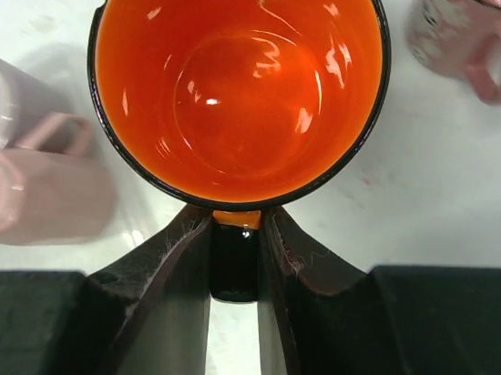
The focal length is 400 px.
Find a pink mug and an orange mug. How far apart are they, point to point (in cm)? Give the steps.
Pink mug: pixel (35, 195), depth ≈ 28.8 cm
Orange mug: pixel (240, 49), depth ≈ 16.1 cm
Difference across the image ≈ 16.6 cm
Depth difference = 28.8 - 16.1 = 12.7 cm
Total distance = √(difference across the image² + depth difference²) = √(16.6² + 12.7²) = 20.9 cm
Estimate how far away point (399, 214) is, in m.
0.324
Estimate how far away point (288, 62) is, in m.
0.160
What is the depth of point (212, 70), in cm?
16.3
